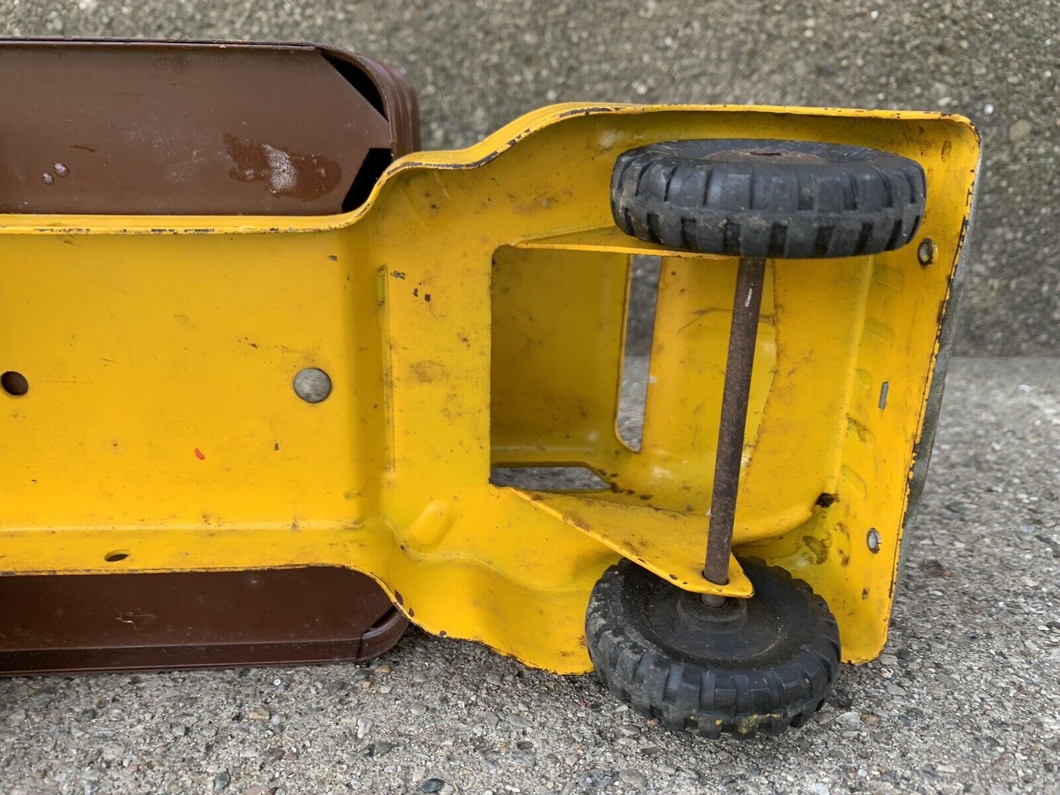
How much distance separates the camera from the black rubber tire near (768, 199)?
166 mm
For this image, determine the depth of the front wheel near (715, 651).
195 mm
what depth is pixel (377, 279) at
202 mm
which of pixel (474, 676) and the metal axle rod does the camera see from farther away
pixel (474, 676)
Pixel (407, 250) closer than pixel (941, 606)? Answer yes or no.
yes
Find the real distance, not the image one, between the front wheel near (715, 651) and the metal axle rod near (735, 416).
39 mm
How far is the black rubber tire near (768, 199) from pixel (941, 606)?
113 mm
